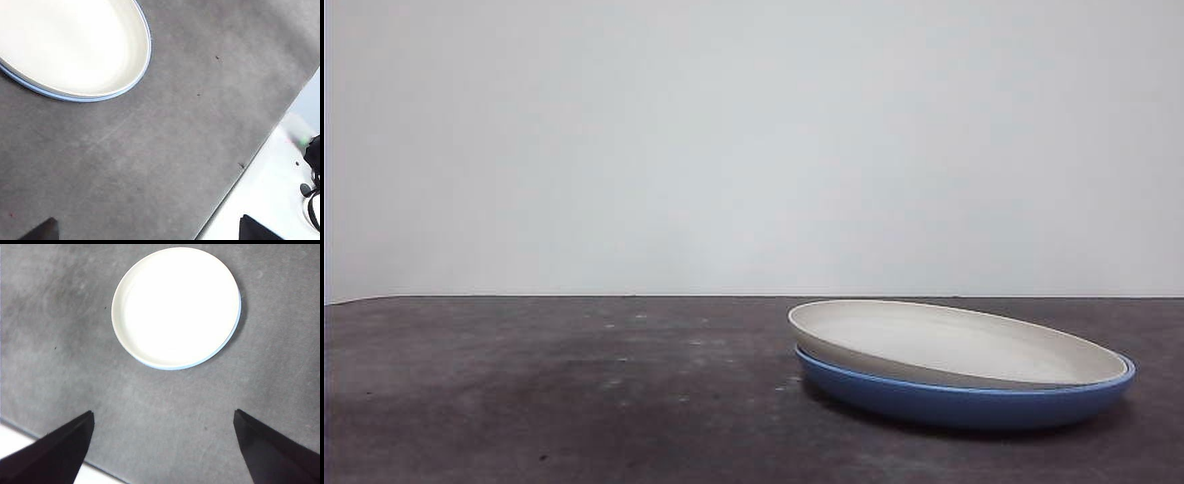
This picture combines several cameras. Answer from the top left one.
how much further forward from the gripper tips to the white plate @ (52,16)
34.0 cm
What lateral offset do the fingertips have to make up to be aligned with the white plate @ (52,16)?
Left 11.1 cm
